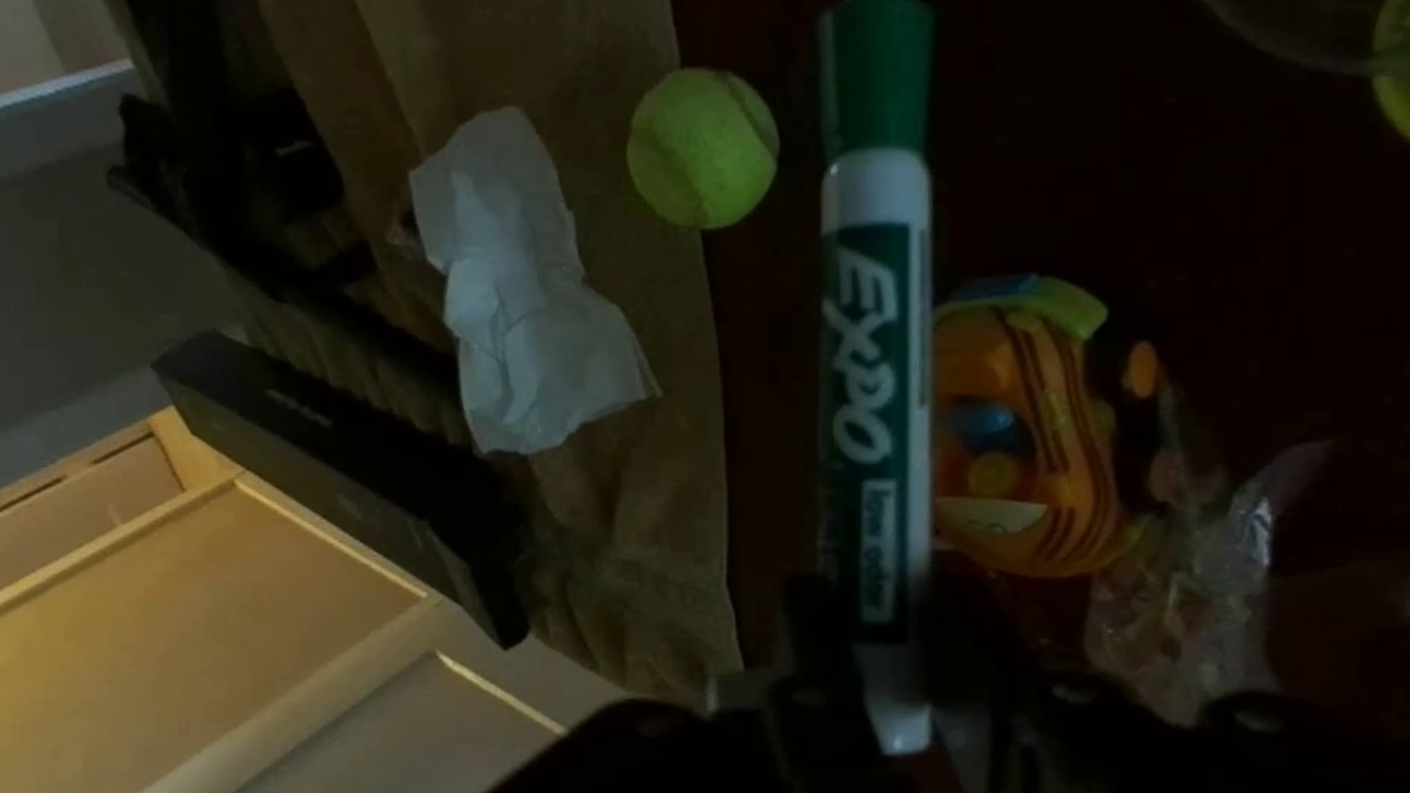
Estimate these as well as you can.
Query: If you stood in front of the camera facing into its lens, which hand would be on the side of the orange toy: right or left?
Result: left
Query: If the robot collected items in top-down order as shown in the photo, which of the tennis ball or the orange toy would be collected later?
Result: the orange toy
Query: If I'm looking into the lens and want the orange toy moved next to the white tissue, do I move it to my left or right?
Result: right
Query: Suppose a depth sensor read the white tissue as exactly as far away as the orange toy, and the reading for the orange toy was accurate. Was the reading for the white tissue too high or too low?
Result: too low
